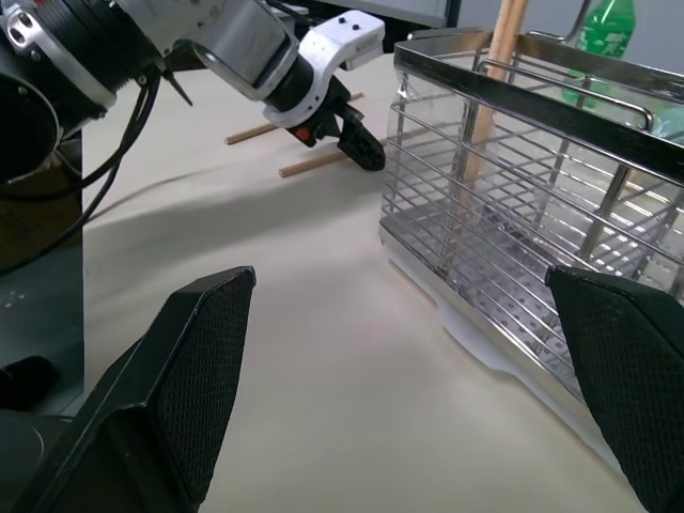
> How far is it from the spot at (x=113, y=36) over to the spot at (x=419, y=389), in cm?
Just about 25.7 cm.
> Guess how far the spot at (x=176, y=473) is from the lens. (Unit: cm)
Around 6.2 cm.
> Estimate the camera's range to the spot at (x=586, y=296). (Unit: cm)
That's 8.4 cm.
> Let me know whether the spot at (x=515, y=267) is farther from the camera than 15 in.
No
